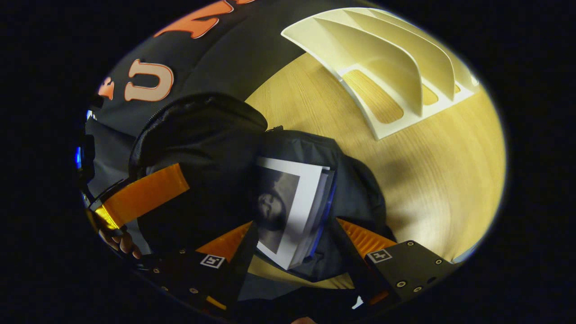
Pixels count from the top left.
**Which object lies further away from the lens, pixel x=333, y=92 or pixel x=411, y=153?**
Farther: pixel x=333, y=92

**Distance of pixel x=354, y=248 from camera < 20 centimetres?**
Yep.

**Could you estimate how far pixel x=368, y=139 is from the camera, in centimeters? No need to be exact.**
Its depth is about 18 centimetres.

